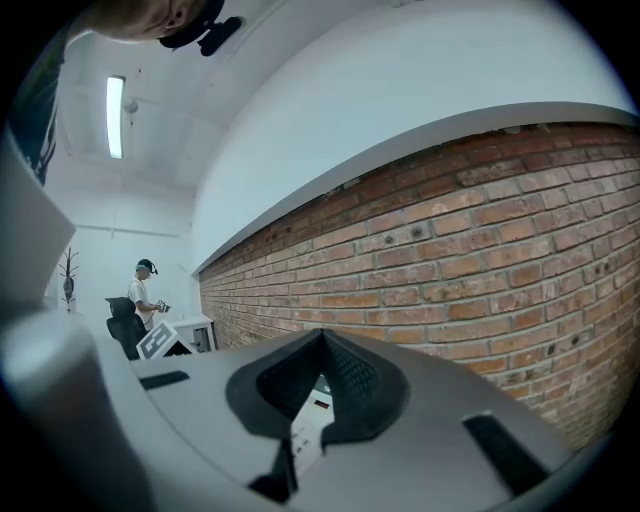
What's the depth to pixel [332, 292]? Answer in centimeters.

I'd estimate 56.0 centimetres.

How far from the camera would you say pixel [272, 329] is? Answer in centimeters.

Roughly 78.7 centimetres from the viewpoint.

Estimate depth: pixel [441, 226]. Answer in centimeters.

Estimated at 35.1 centimetres.

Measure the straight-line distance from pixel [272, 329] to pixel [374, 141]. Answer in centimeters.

It comes to 95.0 centimetres.

